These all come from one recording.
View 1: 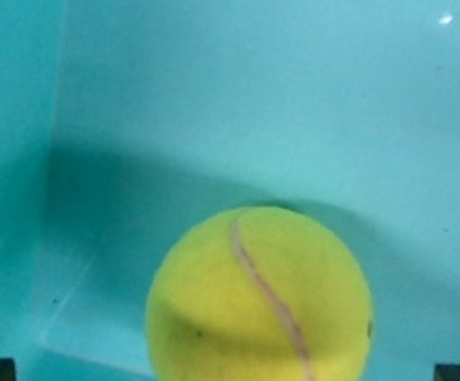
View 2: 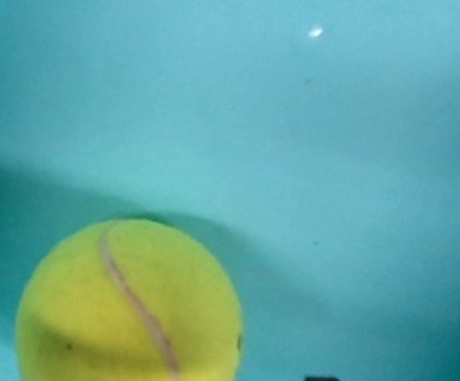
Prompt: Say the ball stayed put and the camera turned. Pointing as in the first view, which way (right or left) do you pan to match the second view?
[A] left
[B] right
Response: B

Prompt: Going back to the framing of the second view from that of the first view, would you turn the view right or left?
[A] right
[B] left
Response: A

